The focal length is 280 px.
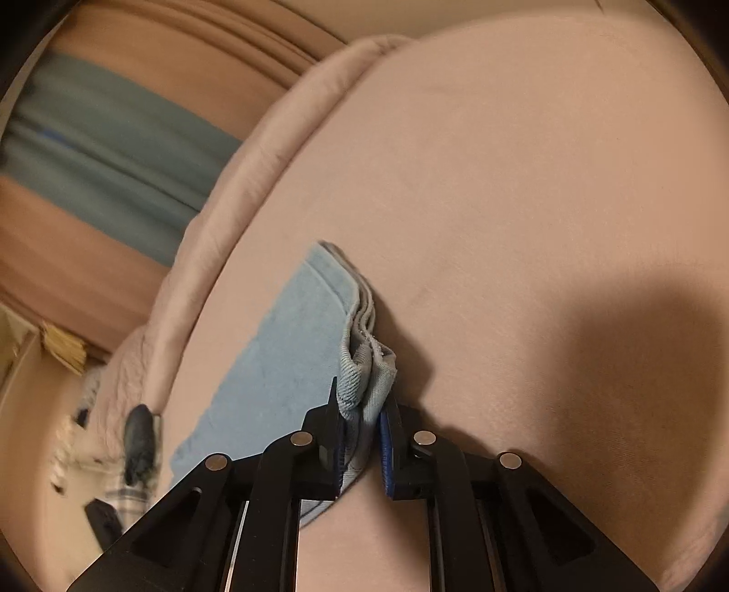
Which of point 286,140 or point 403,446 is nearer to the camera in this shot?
point 403,446

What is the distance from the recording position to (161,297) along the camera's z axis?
3.516 ft

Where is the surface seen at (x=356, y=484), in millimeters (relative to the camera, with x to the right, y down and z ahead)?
(-3, 79, 110)

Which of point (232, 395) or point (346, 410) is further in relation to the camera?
point (232, 395)

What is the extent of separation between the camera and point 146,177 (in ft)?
3.09

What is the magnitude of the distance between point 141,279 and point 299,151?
1302 mm

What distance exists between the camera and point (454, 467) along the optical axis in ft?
0.21

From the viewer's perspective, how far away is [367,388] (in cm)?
9.8

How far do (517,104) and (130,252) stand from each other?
1652 mm

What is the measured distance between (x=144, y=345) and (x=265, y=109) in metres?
1.28

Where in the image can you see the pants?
(292, 346)

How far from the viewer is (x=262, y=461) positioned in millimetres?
65

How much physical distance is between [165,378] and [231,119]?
1155 mm

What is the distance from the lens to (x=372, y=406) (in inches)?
3.76

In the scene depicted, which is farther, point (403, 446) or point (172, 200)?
point (172, 200)

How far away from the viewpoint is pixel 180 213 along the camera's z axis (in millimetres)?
1112

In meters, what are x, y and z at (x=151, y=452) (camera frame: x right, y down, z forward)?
(-0.578, 0.395, 0.531)

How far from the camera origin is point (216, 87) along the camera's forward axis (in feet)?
2.90
